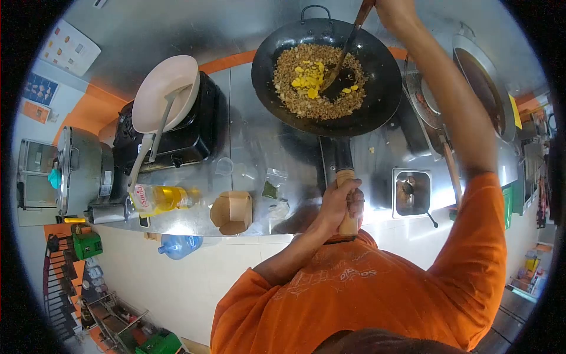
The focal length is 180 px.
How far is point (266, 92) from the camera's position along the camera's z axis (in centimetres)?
42.5

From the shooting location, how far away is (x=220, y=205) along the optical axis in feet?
1.758

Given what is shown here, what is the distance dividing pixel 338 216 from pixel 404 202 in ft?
1.324

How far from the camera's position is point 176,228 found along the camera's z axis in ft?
2.114

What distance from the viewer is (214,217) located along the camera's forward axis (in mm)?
517

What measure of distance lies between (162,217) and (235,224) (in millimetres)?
353

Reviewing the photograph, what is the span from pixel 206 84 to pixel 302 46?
0.372 metres

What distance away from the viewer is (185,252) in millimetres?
1178

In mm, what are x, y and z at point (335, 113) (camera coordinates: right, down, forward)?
(131, -176, 455)

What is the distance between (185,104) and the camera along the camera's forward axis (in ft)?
1.431

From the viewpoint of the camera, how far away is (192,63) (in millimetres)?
410

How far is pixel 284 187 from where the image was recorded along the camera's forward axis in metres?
0.610

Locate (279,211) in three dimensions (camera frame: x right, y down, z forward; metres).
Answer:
(-0.025, 0.105, 0.577)

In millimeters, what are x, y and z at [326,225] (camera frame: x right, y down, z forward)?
(71, 84, 312)

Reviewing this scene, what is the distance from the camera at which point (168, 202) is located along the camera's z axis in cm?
52.8

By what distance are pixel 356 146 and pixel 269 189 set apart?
0.362m
